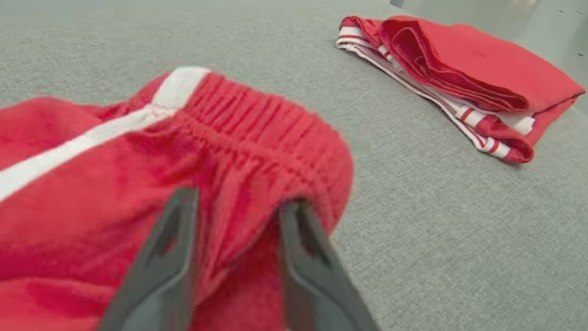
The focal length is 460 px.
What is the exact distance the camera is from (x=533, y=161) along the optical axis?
14.60 inches

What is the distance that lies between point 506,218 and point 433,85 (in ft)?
0.42

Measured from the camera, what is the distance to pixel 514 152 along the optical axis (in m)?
0.35

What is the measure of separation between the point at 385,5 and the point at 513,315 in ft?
1.51

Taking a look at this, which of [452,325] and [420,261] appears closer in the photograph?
[452,325]

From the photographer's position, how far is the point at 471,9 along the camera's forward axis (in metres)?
2.29

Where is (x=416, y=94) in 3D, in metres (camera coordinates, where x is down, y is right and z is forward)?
(-0.058, 0.098, 0.389)

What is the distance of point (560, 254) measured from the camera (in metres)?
0.30

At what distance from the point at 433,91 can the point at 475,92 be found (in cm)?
3.1

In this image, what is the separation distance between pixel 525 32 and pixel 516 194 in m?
2.24

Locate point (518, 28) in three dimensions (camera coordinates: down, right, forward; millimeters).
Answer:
(-635, 1030, 2286)

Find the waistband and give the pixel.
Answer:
(261, 125)

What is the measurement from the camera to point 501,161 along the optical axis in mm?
352

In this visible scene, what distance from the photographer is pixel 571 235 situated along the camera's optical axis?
1.042 ft

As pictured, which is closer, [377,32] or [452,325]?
[452,325]

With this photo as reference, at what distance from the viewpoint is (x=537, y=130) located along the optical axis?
15.48 inches

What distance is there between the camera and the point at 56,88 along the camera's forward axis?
0.812 feet
